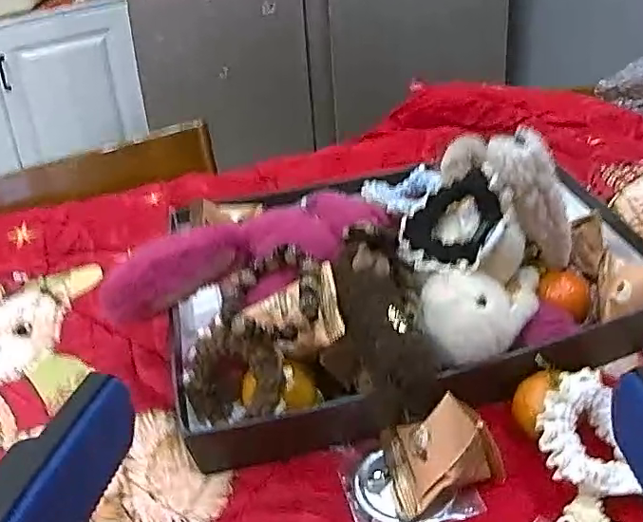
Say which is more distant from the camera: the dark tray near (295,429) or the black scrunchie near (452,219).
The black scrunchie.
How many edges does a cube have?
A cube has twelve edges.
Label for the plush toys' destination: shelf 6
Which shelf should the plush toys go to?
Shelf 6
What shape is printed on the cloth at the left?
Gold stars
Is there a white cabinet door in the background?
Yes
How far off is the point near (471,306) from whoever took this picture?
11.2 inches.
Is the gap between the camera and the brown paper packet near (443,448) smaller than 16 inches? Yes or no?
Yes.
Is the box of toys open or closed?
Open
